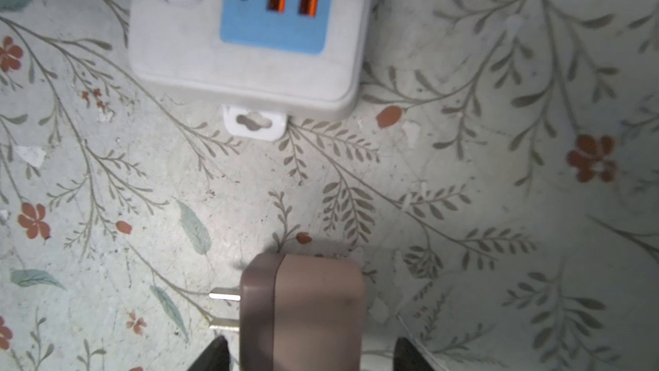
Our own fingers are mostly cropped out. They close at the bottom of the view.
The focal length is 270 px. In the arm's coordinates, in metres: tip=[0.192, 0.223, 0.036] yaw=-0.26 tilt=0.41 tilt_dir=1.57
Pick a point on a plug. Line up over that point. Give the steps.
Plug: at (300, 318)
Where the gripper would land: (309, 344)
Error right in the picture ~ -0.004 m
Error up in the picture ~ 0.009 m
Picture right, in the arm's axes = (cos(yaw), sin(yaw)) = (cos(-0.26), sin(-0.26)) = (0.966, -0.257)
Picture up, in the arm's axes = (-sin(yaw), cos(yaw)) = (0.257, 0.966)
Move = error right * picture right + error up * picture up = -0.004 * (0.966, -0.257) + 0.009 * (0.257, 0.966) = (-0.002, 0.010) m
Target = tip + move = (0.192, 0.223) + (-0.002, 0.010) = (0.190, 0.233) m
Length of the move = sqrt((-0.002)**2 + 0.010**2) = 0.010 m
Lined up before moving (within 0.02 m)? 0.010 < 0.02, so yes
